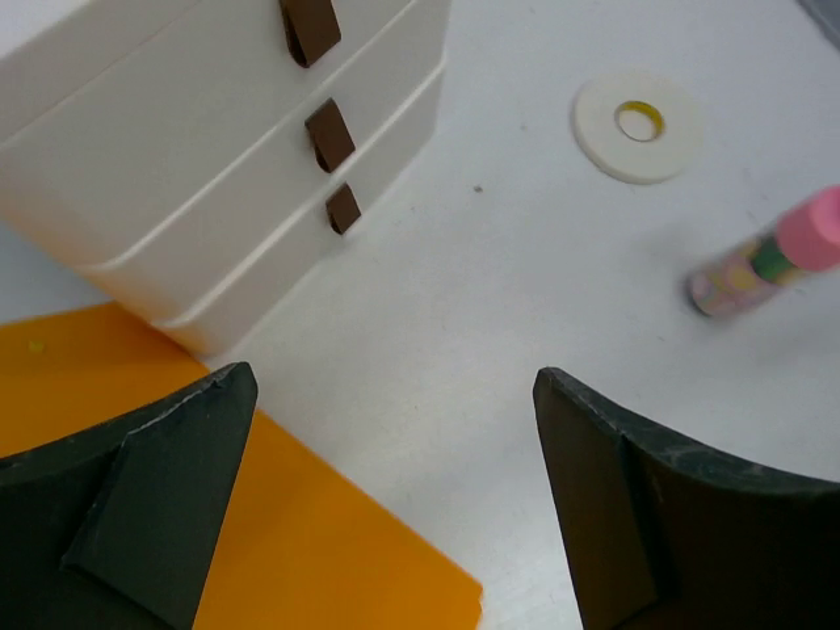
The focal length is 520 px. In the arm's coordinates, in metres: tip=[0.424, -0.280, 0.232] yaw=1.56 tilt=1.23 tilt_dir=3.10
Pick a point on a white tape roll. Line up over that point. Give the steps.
White tape roll: pixel (651, 160)
Going straight down, the gripper lands at: (376, 451)
Gap right in the image ≈ 0.220 m
Gap up in the image ≈ 0.236 m
Image right, in the arm's axes = (cos(yaw), sin(yaw)) = (cos(1.56), sin(1.56)) = (0.011, 1.000)
Image up, in the arm's axes = (-sin(yaw), cos(yaw)) = (-1.000, 0.011)
Move = gap right × image right + gap up × image up = 0.220 × (0.011, 1.000) + 0.236 × (-1.000, 0.011) = (-0.234, 0.223) m
Target = tip + move = (0.424, -0.280) + (-0.234, 0.223) = (0.190, -0.057) m
Length of the move = √((-0.234)² + 0.223²) = 0.323 m
Lined up before the move (within 0.02 m)? 0.323 ≥ 0.02, so no
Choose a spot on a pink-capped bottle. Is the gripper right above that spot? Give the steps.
Pink-capped bottle: pixel (801, 246)
Going straight down, the gripper lands at: (376, 451)
Gap right in the image ≈ 0.239 m
Gap up in the image ≈ 0.108 m
Image right, in the arm's axes = (cos(yaw), sin(yaw)) = (cos(1.56), sin(1.56)) = (0.011, 1.000)
Image up, in the arm's axes = (-sin(yaw), cos(yaw)) = (-1.000, 0.011)
Move = gap right × image right + gap up × image up = 0.239 × (0.011, 1.000) + 0.108 × (-1.000, 0.011) = (-0.105, 0.240) m
Target = tip + move = (0.424, -0.280) + (-0.105, 0.240) = (0.319, -0.040) m
Length of the move = √((-0.105)² + 0.240²) = 0.262 m
Lined up (within 0.02 m)? 0.262 ≥ 0.02, so no
